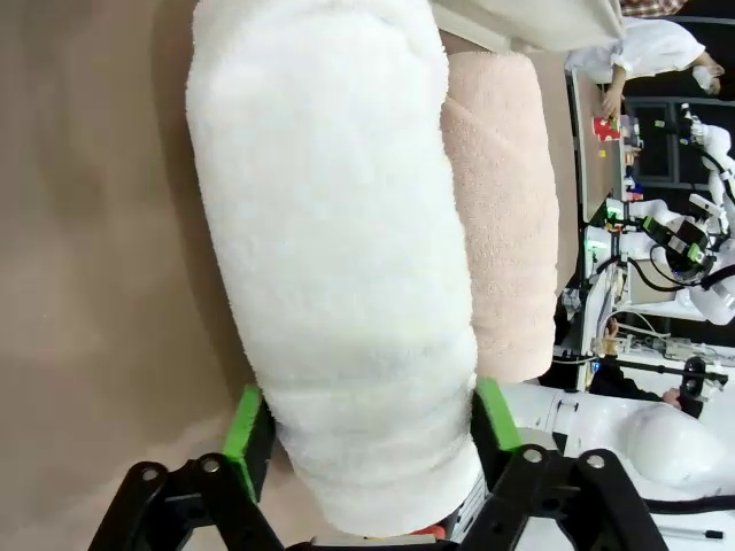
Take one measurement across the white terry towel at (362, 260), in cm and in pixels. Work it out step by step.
Physical size ~ 7.7 cm
Opposite edges: (223, 275), (464, 250)
Apparent size = sqrt((464 - 223)**2 + (275 - 250)**2) = 242 px
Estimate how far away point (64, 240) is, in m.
0.10
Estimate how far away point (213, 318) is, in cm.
14.8
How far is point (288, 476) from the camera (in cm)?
18.2
